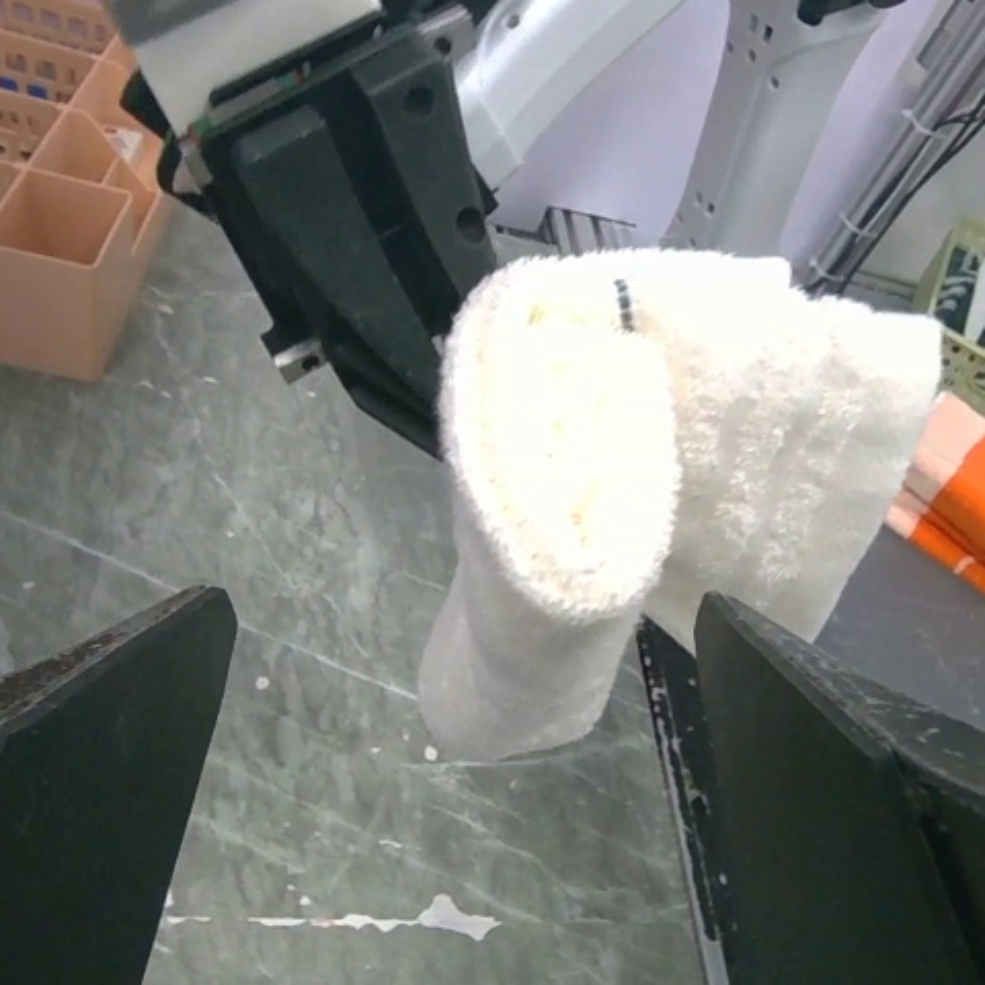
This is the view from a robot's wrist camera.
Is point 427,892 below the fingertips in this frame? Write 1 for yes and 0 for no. 1
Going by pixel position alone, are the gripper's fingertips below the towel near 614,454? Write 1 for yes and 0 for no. 1
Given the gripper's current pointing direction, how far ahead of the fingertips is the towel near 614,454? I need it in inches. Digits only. 1.5
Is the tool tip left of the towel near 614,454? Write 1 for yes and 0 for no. 1
